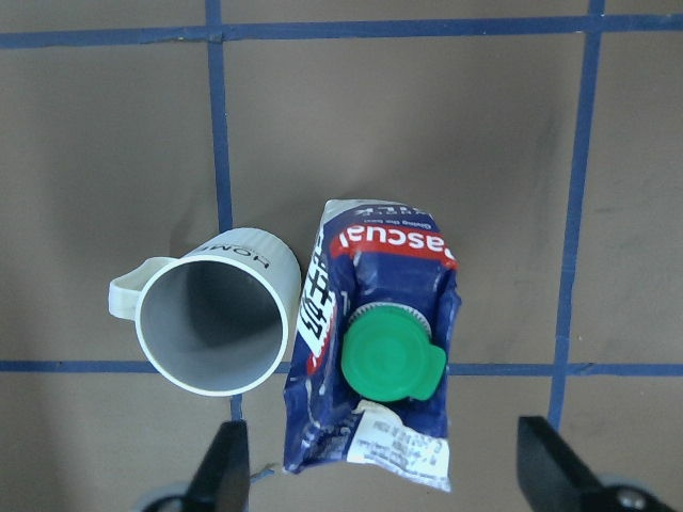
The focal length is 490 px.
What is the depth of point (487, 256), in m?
0.35
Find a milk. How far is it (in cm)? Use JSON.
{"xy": [375, 352], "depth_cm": 16.5}
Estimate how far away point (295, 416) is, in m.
0.18
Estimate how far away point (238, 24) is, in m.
0.32
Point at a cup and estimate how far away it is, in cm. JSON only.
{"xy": [213, 325], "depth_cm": 34.6}
